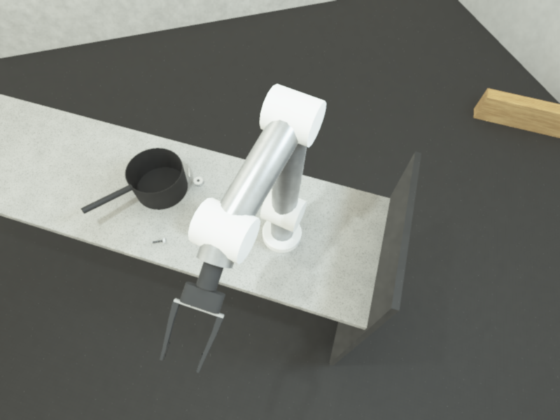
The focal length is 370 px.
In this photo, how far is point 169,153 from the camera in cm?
135.4

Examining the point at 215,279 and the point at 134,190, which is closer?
the point at 215,279

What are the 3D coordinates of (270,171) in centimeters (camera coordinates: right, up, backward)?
(-2.0, 8.1, -75.7)

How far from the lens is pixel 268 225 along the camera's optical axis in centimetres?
128.5

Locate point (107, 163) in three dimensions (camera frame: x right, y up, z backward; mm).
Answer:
(-680, 183, -1439)

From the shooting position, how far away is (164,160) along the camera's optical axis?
1398 mm

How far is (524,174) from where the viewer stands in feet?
8.122

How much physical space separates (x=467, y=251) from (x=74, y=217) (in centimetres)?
205.7

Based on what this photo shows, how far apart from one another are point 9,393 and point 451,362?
216.1 centimetres

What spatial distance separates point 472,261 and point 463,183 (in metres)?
0.558

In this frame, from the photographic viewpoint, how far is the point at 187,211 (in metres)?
1.343

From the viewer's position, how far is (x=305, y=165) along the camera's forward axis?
8.061ft

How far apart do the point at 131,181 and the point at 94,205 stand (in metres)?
0.177

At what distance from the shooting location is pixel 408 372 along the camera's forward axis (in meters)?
1.832

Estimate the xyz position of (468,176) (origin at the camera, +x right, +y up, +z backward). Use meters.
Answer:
(1.267, 0.223, -2.452)

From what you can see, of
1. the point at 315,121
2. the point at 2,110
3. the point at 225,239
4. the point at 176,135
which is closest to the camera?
the point at 225,239

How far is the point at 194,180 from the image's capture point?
1.390 m

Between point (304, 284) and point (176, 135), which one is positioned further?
point (176, 135)

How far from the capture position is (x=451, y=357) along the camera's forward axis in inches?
73.77

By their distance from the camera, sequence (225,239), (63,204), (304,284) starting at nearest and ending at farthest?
(225,239) → (304,284) → (63,204)

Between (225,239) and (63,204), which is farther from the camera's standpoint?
(63,204)

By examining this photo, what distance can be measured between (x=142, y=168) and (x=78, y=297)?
1.029 metres

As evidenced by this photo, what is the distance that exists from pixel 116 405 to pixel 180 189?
3.772ft
